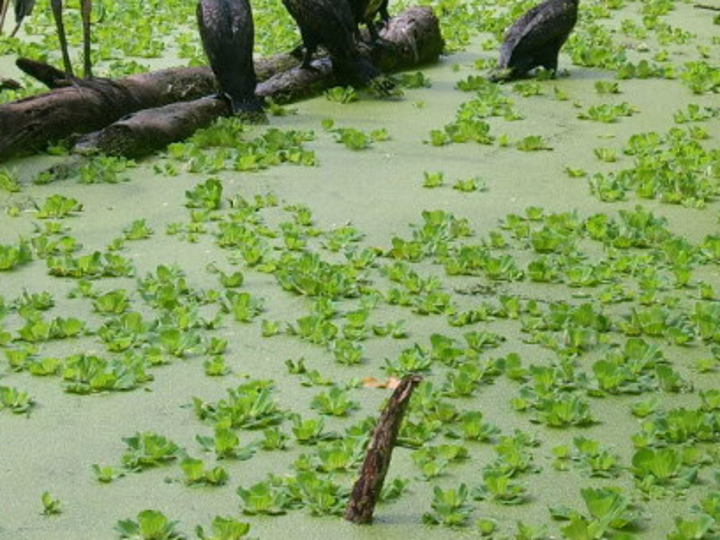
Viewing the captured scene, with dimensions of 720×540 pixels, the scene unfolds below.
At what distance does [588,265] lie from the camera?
4.96 meters

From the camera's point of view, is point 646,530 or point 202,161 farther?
point 202,161

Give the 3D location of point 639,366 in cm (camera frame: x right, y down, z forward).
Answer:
(78, 27, 423)

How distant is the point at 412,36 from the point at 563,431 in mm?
3587

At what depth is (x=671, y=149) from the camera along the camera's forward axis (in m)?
6.13

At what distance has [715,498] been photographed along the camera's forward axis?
139 inches

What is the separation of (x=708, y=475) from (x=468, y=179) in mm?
2335

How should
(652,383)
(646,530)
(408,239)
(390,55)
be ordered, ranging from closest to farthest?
(646,530) < (652,383) < (408,239) < (390,55)

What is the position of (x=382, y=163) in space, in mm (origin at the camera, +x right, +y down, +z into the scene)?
(88, -424, 6065)

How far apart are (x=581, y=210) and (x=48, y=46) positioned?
3.16m

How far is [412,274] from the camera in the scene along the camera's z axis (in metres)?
4.80

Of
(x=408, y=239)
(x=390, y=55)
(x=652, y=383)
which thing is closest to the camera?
(x=652, y=383)

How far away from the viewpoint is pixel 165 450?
3.81 m

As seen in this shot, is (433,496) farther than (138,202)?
No

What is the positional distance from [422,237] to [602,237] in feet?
2.02

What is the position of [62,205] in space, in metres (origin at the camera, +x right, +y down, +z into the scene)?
(-1.06, -0.23, 5.53)

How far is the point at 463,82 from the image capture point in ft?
23.1

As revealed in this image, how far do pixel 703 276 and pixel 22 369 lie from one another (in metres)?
2.16

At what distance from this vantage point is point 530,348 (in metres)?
4.44

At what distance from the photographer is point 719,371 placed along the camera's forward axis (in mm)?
4268

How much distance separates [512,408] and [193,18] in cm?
439

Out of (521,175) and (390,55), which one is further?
(390,55)

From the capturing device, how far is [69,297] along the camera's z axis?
4.81 meters
